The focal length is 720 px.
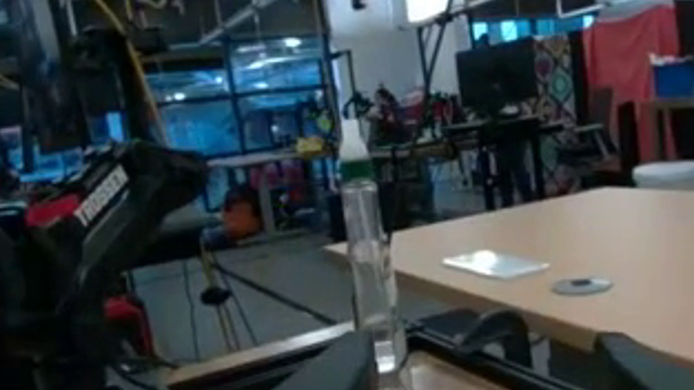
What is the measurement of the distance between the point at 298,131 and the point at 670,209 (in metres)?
4.272

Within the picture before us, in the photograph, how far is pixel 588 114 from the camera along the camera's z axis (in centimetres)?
388.3

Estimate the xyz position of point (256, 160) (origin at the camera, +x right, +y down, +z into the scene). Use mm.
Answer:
(-617, -232, 5073)

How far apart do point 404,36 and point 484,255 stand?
14.760 ft

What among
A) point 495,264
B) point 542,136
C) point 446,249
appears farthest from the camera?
point 542,136

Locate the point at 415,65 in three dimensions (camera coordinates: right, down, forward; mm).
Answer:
(527, -971, 5442)

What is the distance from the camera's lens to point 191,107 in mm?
5312

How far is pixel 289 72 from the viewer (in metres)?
5.399

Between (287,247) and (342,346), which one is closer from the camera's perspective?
(342,346)

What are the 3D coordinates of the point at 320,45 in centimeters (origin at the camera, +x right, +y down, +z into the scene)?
(-18.4, -109.9, 541.5)

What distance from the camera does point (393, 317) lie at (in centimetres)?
68.9

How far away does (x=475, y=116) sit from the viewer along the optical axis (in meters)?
4.331

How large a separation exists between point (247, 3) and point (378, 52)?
39.92 inches

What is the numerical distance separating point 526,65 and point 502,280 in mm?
3404

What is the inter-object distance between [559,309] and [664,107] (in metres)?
2.788

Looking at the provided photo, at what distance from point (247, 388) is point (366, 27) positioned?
15.945 ft

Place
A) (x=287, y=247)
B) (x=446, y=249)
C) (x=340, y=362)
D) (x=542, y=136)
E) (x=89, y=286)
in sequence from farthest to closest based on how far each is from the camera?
1. (x=287, y=247)
2. (x=542, y=136)
3. (x=446, y=249)
4. (x=89, y=286)
5. (x=340, y=362)

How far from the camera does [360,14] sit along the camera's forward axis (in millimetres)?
5397

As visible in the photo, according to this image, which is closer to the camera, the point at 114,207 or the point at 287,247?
the point at 114,207

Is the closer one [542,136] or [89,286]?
[89,286]

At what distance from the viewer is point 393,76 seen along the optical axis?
540.9 cm

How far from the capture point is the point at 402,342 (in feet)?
2.317

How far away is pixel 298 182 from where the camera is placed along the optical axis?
17.360ft
